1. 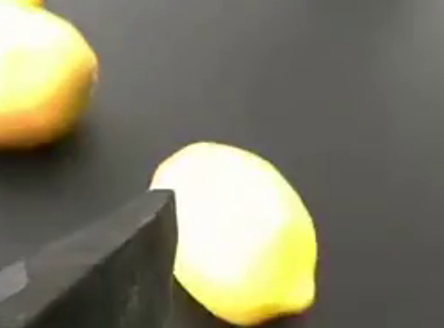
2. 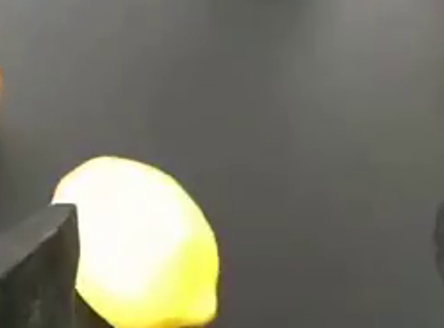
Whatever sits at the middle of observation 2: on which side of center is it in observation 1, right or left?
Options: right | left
right
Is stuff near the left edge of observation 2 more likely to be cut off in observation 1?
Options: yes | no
no
